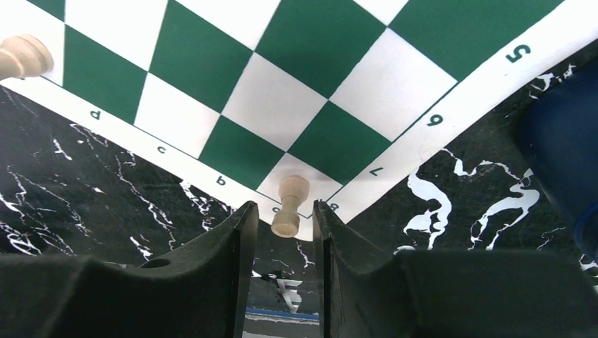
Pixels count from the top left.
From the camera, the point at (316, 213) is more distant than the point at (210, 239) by four centimetres.
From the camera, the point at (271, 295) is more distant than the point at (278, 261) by four centimetres.
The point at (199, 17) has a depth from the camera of twelve centimetres.
